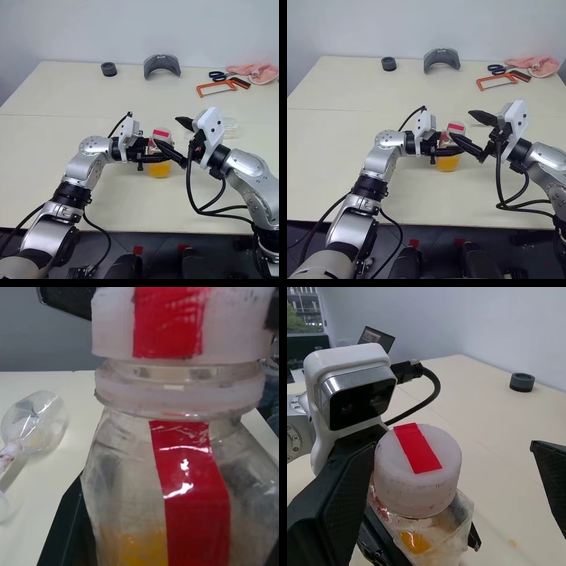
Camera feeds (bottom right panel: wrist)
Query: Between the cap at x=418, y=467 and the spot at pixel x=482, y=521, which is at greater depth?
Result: the spot at pixel x=482, y=521
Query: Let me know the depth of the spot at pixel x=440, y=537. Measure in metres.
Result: roughly 0.104 metres
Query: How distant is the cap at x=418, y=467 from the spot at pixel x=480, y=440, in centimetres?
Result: roughly 32.4 centimetres
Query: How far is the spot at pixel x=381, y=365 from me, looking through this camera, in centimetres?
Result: roughly 12.6 centimetres
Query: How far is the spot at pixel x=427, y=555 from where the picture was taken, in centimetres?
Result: roughly 10.4 centimetres
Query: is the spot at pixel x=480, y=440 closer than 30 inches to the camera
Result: yep
